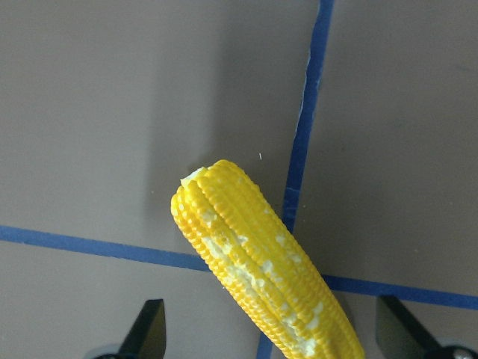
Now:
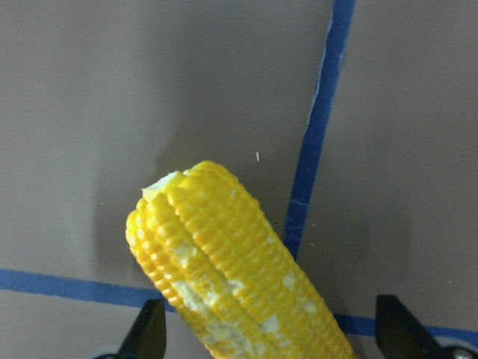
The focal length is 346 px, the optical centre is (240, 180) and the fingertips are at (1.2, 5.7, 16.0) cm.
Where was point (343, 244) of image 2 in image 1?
[328, 221]
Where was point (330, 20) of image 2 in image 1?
[309, 56]
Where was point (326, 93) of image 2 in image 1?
[308, 108]
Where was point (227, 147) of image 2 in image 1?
[238, 150]
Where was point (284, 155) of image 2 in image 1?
[279, 155]
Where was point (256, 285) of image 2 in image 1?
[256, 240]
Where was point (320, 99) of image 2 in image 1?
[304, 113]
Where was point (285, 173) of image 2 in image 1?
[281, 168]
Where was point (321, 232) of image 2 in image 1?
[310, 212]
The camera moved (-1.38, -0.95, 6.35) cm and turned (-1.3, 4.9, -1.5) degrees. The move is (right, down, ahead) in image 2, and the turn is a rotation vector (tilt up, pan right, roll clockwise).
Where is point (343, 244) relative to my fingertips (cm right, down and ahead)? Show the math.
Match in image 1: (328, 221)
Lens distortion: small
With the camera's turn undone = (328, 221) rotated by (1.3, -4.9, 1.5) degrees = (296, 214)
Parallax in x = 296 − 343 = -47 px
Pixels from centre = 296 − 240 = 56 px
Depth = (focal length × move right − pixels from centre × move ahead) ÷ parallax = (346 × (-1.38) − 56 × 6.35) ÷ (-47) = (-477.48 − 355.6) ÷ (-47) = -833.08 ÷ (-47) = 17.7 cm
Right of the camera = (x − centre x) × depth ÷ focal length = (343 − 240) × 17.7 ÷ 346 = 5.3 cm
Down from the camera = (y − centre y) × depth ÷ focal length = (244 − 180) × 17.7 ÷ 346 = 3.3 cm
From the fingertips = (right, down, depth) − fingertips = (5.3, 3.3, 17.7) − (1.2, 5.7, 16.0) = (4.1, -2.4, 1.7) cm
If I closed now, would that point be between the fingertips? no
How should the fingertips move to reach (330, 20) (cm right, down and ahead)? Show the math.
Match in image 1: (309, 56)
Lens distortion: small
With the camera's turn undone = (309, 56) rotated by (1.3, -4.9, 1.5) degrees = (282, 50)
Parallax in x = 282 − 330 = -48 px
Pixels from centre = 282 − 240 = 42 px
Depth = (focal length × move right − pixels from centre × move ahead) ÷ parallax = (346 × (-1.38) − 42 × 6.35) ÷ (-48) = (-477.48 − 266.7) ÷ (-48) = -744.18 ÷ (-48) = 15.5 cm
Right of the camera = (x − centre x) × depth ÷ focal length = (330 − 240) × 15.5 ÷ 346 = 4.0 cm
Down from the camera = (y − centre y) × depth ÷ focal length = (20 − 180) × 15.5 ÷ 346 = -7.2 cm
From the fingertips = (right, down, depth) − fingertips = (4.0, -7.2, 15.5) − (1.2, 5.7, 16.0) = (2.8, -12.9, -0.5) cm
If I closed now, would that point be between the fingertips? no
